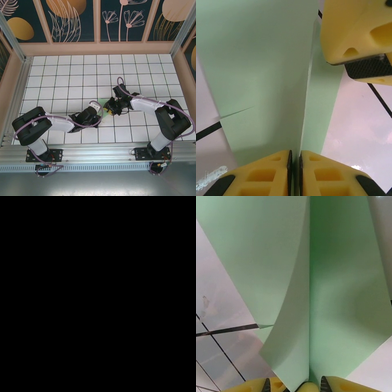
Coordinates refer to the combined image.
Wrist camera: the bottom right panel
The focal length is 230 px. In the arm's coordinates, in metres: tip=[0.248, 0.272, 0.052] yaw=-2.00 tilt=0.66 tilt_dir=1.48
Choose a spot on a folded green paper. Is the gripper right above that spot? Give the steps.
Folded green paper: at (337, 278)
Going straight down, the gripper lands at: (337, 334)
Error right in the picture ≈ -0.004 m
Error up in the picture ≈ 0.031 m
Picture right, in the arm's axes = (cos(yaw), sin(yaw)) = (cos(-2.00), sin(-2.00)) = (-0.416, -0.909)
Picture up, in the arm's axes = (-sin(yaw), cos(yaw)) = (0.909, -0.416)
Move = error right * picture right + error up * picture up = -0.004 * (-0.416, -0.909) + 0.031 * (0.909, -0.416) = (0.030, -0.009) m
New position = tip + move = (0.248, 0.272) + (0.030, -0.009) = (0.278, 0.263) m
Length of the move = sqrt(0.030^2 + (-0.009)^2) = 0.031 m
Lined up (within 0.02 m)? 0.031 >= 0.02, so no
